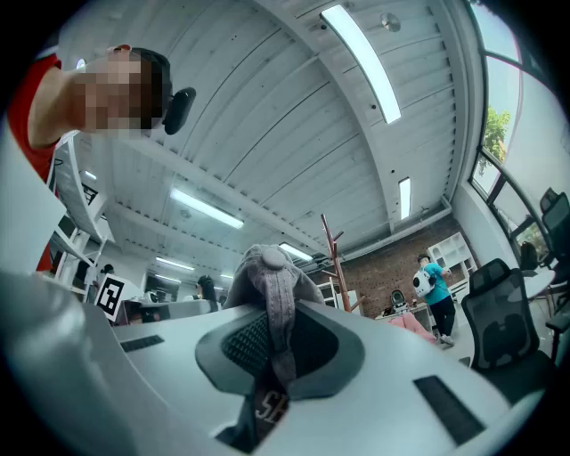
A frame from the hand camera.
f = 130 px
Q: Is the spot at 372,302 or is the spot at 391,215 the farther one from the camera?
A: The spot at 372,302.
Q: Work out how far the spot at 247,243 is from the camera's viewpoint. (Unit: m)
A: 3.28 meters.
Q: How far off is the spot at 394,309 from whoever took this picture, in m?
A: 2.26 meters.
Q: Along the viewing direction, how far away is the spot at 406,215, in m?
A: 2.17 meters.
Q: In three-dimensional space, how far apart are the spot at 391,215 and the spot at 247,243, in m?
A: 3.41 meters.
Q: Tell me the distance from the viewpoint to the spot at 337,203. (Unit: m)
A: 2.38 meters.
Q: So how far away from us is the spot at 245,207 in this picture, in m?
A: 2.13 meters.
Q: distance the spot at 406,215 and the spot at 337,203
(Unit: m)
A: 1.52 meters.
